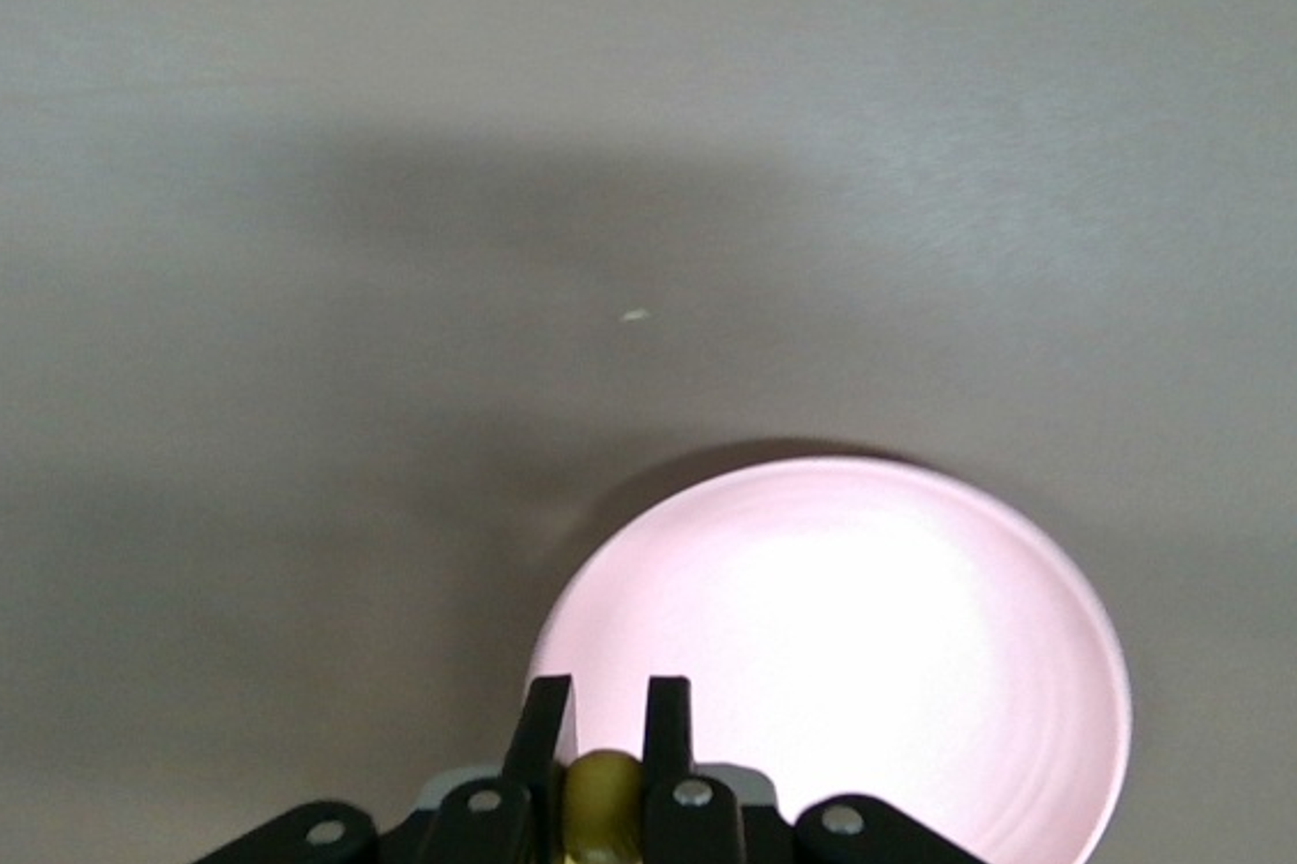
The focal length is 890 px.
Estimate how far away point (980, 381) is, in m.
0.29
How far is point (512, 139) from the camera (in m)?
0.28
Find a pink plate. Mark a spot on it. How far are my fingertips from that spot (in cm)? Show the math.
Where the fingertips would meet: pixel (610, 726), depth ≈ 16.4 cm
Pink plate: pixel (881, 634), depth ≈ 30.1 cm
Forward = object depth − fingertip depth = 30.1 − 16.4 = 13.7 cm
Right of the fingertips ≈ 8.3 cm
Down from the fingertips ≈ 1.9 cm
Total distance = √(forward² + right² + down²) = √(13.7² + 8.3² + 1.9²) = 16.1 cm
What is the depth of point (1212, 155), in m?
0.27
